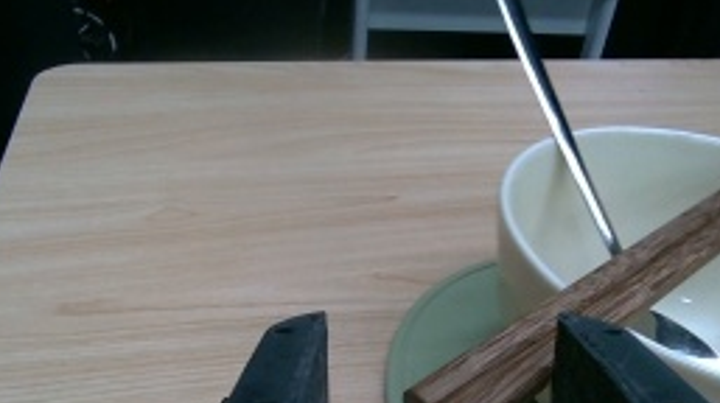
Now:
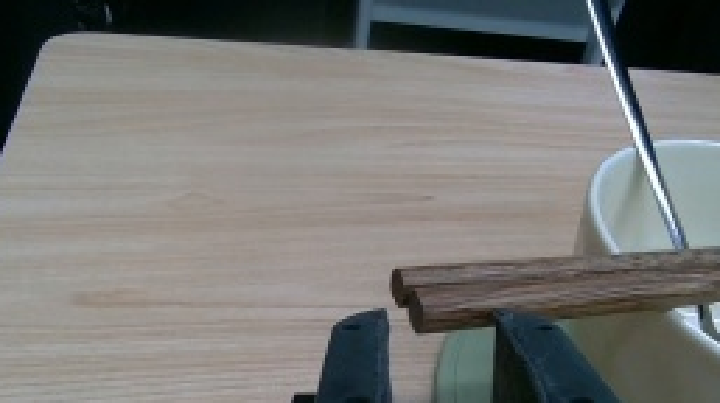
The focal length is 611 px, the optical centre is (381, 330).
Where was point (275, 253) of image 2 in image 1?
[244, 258]
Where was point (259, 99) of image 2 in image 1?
[234, 115]
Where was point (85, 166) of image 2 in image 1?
[70, 189]
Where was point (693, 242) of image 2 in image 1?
[627, 222]
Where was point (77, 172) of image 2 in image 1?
[62, 194]
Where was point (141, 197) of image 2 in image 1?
[121, 214]
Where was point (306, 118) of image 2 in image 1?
[279, 131]
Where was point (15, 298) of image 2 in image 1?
[4, 311]
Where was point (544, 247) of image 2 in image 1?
hidden
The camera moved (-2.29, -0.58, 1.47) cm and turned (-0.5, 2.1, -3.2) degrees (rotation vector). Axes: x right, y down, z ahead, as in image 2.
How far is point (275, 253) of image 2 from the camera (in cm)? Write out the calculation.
Match in image 1: (244, 258)
Lens distortion: small
Corrected for the turn = (244, 258) rotated by (0.5, -2.1, 3.2) degrees = (225, 244)
Disparity in x = 225 - 275 = -50 px
Pixels from centre = 225 - 381 = -156 px
Depth = (focal length * move right - pixels from centre * move ahead) / disparity = (611 * (-2.29) - (-156) * 1.47) / (-50) = (-1399.19 - (-229.32)) / (-50) = -1169.87 / (-50) = 23.4 cm
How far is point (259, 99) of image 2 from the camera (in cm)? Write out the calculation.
Match in image 1: (234, 115)
Lens distortion: small
Corrected for the turn = (234, 115) rotated by (0.5, -2.1, 3.2) degrees = (222, 98)
Disparity in x = 222 - 259 = -37 px
Pixels from centre = 222 - 381 = -159 px
Depth = (focal length * move right - pixels from centre * move ahead) / disparity = (611 * (-2.29) - (-159) * 1.47) / (-37) = (-1399.19 - (-233.73)) / (-37) = -1165.46 / (-37) = 31.5 cm
